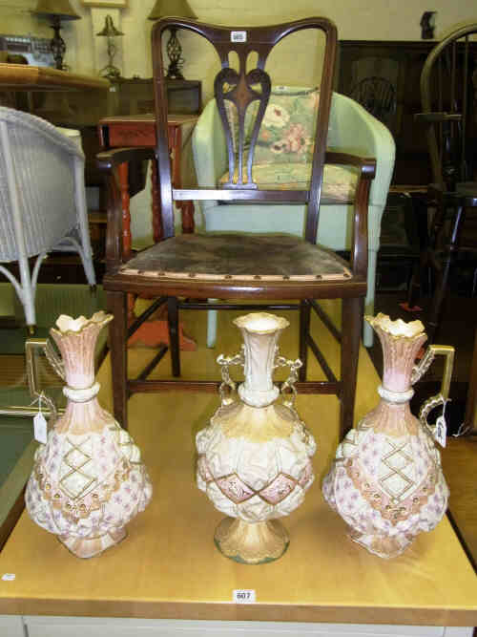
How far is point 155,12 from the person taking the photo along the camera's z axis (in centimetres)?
349

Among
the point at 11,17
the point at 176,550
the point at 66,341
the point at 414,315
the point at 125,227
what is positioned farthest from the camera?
the point at 11,17

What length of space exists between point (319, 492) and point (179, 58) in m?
3.49

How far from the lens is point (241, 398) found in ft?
2.50

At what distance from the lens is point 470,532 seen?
1061 millimetres

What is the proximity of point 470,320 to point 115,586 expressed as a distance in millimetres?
1812

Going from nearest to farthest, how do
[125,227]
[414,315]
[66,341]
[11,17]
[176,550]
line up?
[66,341] → [176,550] → [125,227] → [414,315] → [11,17]

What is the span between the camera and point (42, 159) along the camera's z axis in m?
1.63

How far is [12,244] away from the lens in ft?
5.05

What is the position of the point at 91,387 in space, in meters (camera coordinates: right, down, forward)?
(-0.21, 0.10, 0.79)

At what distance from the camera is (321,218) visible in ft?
5.65

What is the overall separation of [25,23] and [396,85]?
254 centimetres

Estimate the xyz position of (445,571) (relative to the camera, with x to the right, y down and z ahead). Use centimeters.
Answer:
(32, 39, 86)

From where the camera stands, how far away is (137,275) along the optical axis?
3.16 feet

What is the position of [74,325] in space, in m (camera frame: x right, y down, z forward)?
(-0.23, 0.01, 0.79)

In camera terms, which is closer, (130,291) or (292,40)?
(130,291)

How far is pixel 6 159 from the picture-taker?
56.1 inches

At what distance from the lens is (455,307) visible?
235cm

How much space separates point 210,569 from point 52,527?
248mm

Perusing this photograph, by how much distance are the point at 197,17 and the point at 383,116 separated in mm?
1424

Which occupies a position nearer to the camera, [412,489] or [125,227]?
[412,489]

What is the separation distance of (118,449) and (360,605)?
42cm

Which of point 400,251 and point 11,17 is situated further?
point 11,17
